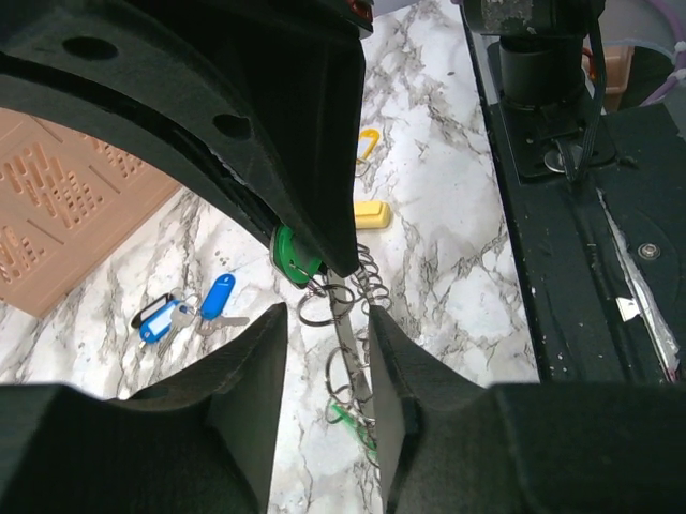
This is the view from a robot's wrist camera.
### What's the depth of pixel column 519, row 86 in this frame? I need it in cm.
35.0 cm

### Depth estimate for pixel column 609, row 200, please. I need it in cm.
30.0 cm

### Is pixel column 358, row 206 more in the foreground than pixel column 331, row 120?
no

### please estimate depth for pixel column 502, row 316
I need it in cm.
28.4 cm

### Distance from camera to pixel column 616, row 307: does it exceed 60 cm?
no

